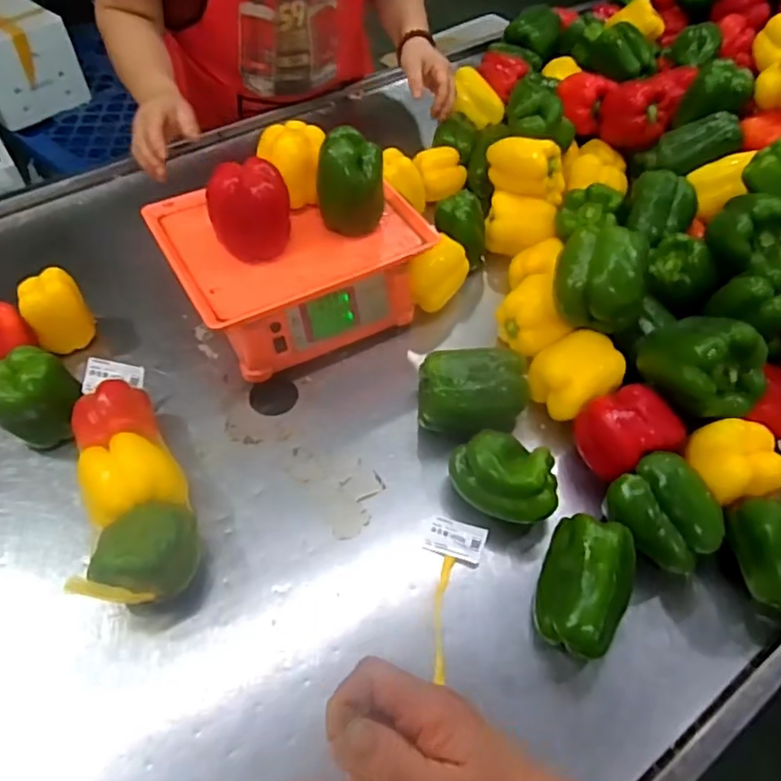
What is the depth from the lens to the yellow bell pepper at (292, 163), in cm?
74.3
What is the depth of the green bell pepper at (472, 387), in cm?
68.7
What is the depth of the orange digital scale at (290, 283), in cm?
78.4
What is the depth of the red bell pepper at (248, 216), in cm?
68.2
